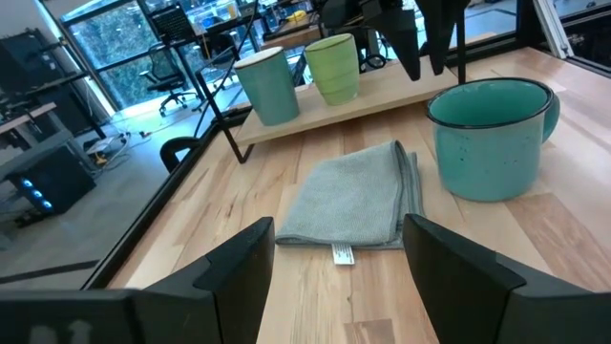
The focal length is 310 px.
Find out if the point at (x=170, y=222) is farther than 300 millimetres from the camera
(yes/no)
Yes.
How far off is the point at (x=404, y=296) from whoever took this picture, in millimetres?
~267 millimetres.
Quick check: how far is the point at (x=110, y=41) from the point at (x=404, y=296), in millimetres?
~5453 millimetres.
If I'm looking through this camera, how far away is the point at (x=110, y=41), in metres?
~4.396 metres.
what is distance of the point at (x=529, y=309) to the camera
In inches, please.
~2.1 inches.
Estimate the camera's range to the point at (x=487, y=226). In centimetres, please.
~30.1 centimetres.
